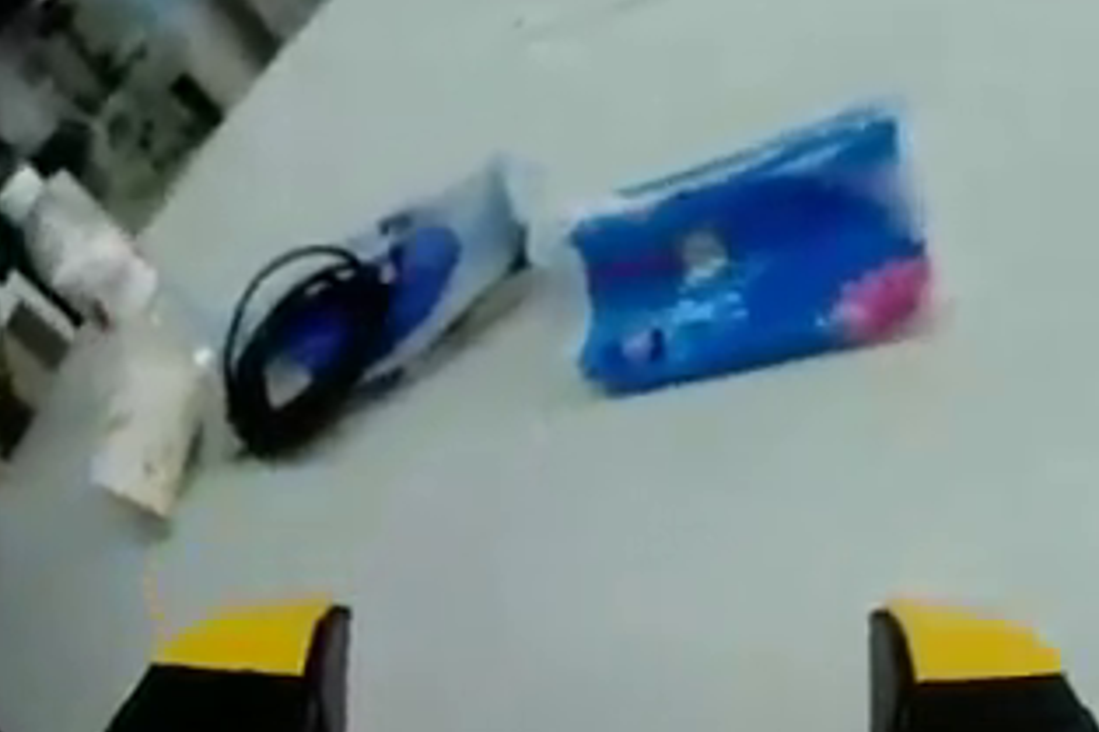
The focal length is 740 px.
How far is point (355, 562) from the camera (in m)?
0.265
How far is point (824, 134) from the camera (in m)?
0.279
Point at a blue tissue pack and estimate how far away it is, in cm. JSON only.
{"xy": [771, 253], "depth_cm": 26.3}
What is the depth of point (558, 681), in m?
0.196
